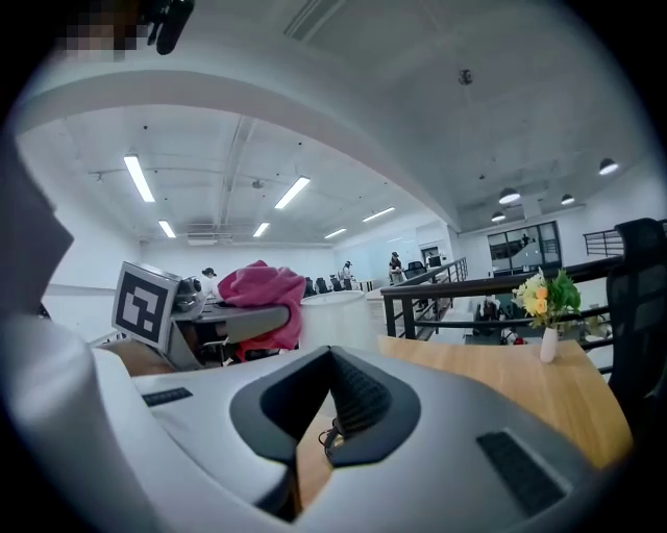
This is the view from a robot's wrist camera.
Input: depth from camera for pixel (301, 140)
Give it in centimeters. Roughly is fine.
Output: 226 centimeters
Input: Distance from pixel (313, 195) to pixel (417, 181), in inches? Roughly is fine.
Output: 123 inches
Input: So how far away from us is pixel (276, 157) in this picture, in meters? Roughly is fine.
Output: 2.55 meters
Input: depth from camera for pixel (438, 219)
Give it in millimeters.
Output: 4241 millimeters
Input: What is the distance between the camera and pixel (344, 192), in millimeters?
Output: 4343 millimeters
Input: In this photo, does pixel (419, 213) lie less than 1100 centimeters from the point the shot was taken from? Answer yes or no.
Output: Yes
